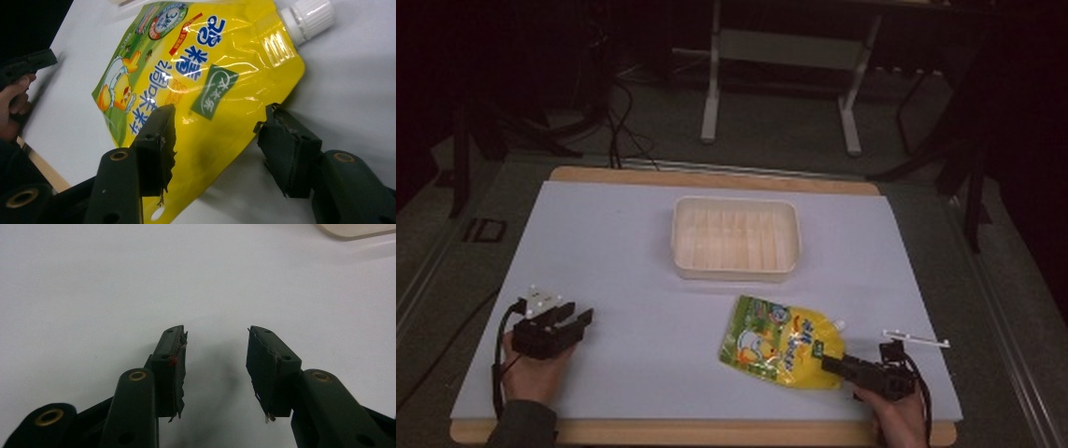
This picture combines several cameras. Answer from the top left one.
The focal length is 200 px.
Tell me how far it is between the white cap located at [311, 17] and the point at [337, 140].
7.0cm.
Tell me how far it is between the pouch located at [201, 98] and the point at [386, 109].
9.2cm.
Tell me how far it is between the point at [378, 44] and the point at [79, 52].
41.0cm.
Tell me how far it is between the point at [257, 178] and the point at [72, 183].
19.6cm.
